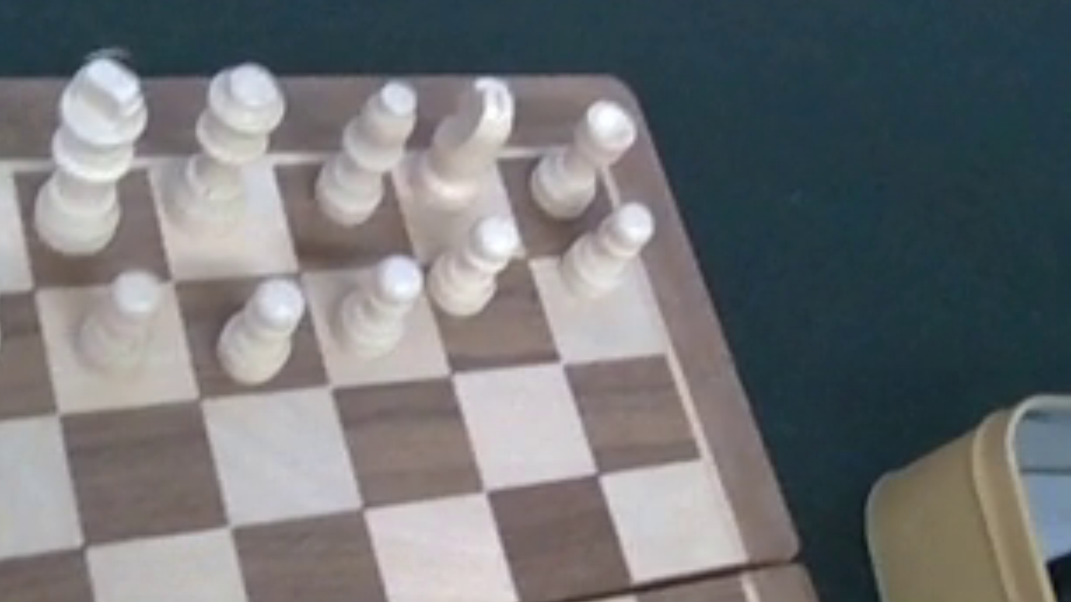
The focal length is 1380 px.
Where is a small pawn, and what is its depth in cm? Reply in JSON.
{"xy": [568, 176], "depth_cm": 35.1}
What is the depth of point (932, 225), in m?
0.449
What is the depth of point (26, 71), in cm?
34.5
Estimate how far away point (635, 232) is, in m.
0.332
